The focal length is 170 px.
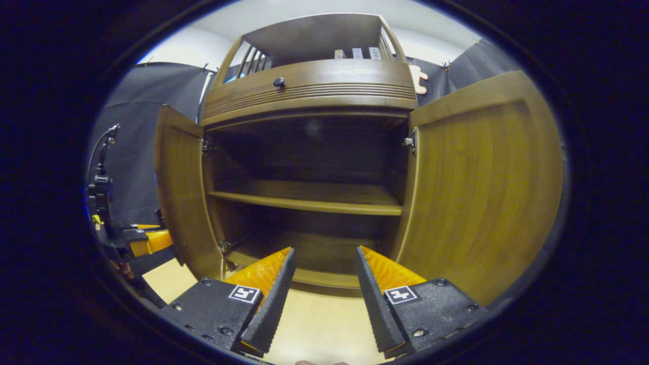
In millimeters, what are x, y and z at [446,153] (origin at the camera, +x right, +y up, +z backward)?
(159, 49, -168)

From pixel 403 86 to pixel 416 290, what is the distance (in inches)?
14.02

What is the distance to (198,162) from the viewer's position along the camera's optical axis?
35.4 centimetres

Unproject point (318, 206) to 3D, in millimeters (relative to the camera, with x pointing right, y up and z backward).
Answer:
(-15, -50, -352)

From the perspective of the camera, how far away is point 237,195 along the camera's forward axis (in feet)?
1.32

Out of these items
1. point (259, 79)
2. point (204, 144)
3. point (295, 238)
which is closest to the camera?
point (259, 79)

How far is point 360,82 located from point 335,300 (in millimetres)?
709

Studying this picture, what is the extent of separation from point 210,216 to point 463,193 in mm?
599

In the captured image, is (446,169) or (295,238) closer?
(446,169)

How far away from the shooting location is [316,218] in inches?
28.79

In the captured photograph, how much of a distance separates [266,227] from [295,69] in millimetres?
771

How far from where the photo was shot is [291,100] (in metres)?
0.28

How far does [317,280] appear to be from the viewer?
426mm

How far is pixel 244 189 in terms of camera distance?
481mm

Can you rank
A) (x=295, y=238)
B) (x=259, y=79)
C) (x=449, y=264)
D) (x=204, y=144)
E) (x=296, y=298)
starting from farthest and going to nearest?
(x=295, y=238) > (x=296, y=298) > (x=204, y=144) > (x=259, y=79) > (x=449, y=264)

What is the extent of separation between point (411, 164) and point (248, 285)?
0.32m

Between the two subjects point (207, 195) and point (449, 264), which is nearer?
point (449, 264)

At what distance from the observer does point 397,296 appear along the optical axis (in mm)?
61

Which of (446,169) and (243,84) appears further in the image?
(243,84)

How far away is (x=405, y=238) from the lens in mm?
291

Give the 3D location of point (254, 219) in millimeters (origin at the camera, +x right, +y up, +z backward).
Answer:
(-332, -175, -696)

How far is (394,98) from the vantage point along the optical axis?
24.6cm

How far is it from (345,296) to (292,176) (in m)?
0.58
